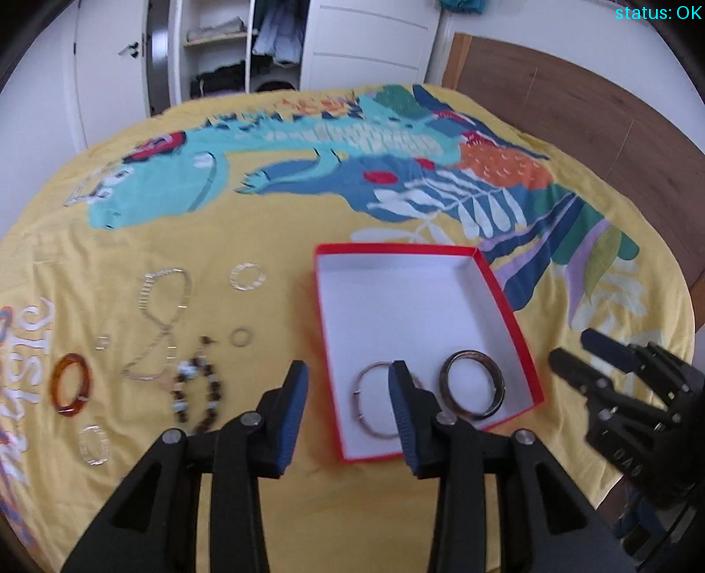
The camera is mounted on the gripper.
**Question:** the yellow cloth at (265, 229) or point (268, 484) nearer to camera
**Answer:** point (268, 484)

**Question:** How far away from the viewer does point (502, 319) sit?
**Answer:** about 10.6 in

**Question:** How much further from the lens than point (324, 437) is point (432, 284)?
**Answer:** about 4.6 in

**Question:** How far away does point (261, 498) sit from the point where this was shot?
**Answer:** about 6.1 in

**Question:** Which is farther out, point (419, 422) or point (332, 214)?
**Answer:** point (332, 214)

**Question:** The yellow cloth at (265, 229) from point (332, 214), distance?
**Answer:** about 3.7 in

